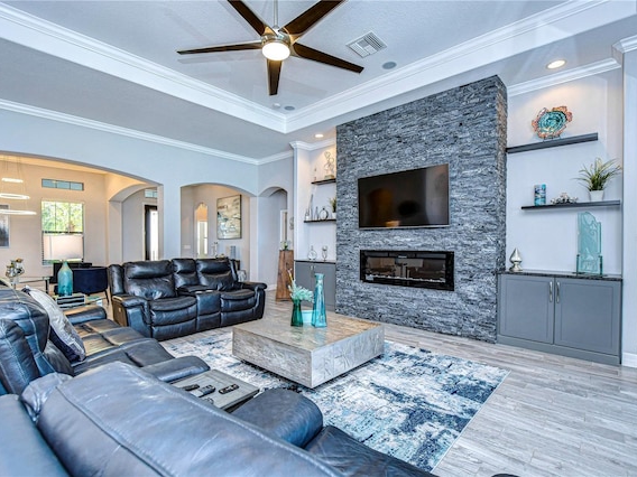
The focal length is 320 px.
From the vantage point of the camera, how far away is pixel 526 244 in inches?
165

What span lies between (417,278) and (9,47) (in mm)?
5371

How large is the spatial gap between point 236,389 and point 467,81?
14.1 ft

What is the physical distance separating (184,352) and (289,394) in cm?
268

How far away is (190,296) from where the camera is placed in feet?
14.3

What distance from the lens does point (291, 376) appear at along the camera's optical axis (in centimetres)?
273

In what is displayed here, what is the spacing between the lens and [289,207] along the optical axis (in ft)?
23.2

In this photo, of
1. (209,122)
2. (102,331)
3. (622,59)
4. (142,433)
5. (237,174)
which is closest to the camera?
(142,433)

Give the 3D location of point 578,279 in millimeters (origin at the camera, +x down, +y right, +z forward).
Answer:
(436, 2769, 3474)

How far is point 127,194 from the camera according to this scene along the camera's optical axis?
8.54m

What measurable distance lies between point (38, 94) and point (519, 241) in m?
6.57

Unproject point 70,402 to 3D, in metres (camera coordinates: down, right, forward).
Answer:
(0.33, -0.50, 0.64)

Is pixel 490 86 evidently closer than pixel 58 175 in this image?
Yes

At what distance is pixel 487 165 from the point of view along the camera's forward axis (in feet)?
13.2

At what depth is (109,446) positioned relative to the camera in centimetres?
53

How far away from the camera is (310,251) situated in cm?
659

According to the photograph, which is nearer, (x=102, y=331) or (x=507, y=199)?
(x=102, y=331)

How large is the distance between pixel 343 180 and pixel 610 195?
3448mm

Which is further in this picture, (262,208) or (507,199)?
(262,208)

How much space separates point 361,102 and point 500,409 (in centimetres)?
407

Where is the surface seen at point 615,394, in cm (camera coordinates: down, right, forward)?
(128, 242, 266)

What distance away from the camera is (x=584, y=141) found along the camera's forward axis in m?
3.76

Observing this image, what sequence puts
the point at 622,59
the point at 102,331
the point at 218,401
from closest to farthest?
the point at 218,401 < the point at 102,331 < the point at 622,59
